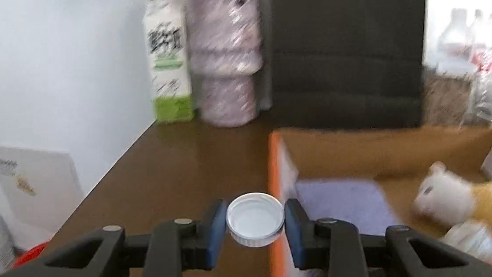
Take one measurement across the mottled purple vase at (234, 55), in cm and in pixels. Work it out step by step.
Real size ≈ 12.1 cm
Opposite edges: (190, 59), (261, 54)
Size in pixels = √((261 − 190)² + (59 − 54)²) = 71 px
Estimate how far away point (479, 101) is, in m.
0.51
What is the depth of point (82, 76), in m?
0.71
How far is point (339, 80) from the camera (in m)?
0.53
